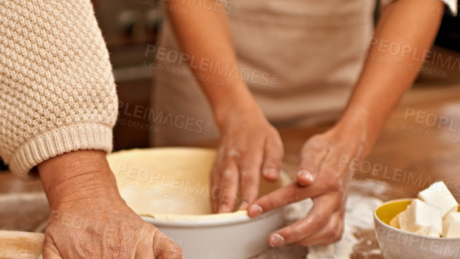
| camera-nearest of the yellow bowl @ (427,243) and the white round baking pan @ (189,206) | yellow bowl |
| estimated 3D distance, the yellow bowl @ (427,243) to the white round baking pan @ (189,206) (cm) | 26 |
